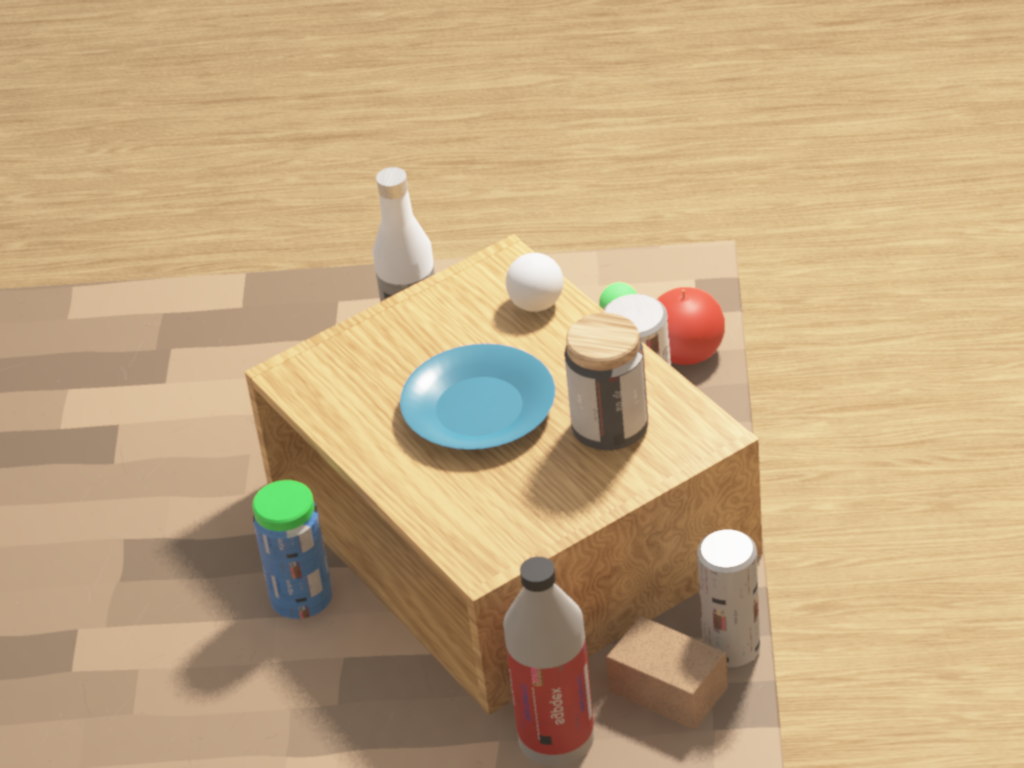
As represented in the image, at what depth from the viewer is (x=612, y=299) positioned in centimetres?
286.9

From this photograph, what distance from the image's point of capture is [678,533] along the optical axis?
8.307ft

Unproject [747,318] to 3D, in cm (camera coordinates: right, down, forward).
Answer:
(33.9, -9.4, 395.2)

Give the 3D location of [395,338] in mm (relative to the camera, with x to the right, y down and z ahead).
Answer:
(-114, -44, 2678)

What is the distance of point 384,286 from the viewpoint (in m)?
2.807

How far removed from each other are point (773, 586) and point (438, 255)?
0.852 m

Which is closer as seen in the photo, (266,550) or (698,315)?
(266,550)

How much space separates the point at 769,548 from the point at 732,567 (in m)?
1.183

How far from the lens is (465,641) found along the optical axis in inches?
100.84

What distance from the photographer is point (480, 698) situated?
2.508 metres

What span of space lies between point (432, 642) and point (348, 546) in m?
0.158

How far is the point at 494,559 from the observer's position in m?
2.443

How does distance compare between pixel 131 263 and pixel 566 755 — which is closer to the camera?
pixel 566 755

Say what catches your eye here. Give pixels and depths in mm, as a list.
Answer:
- can [729,595]: 2455 mm
- bottle [548,668]: 2370 mm

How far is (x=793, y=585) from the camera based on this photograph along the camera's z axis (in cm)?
355.6

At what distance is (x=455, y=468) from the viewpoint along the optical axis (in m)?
2.534

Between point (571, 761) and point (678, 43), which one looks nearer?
point (571, 761)

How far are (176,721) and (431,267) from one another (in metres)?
0.558
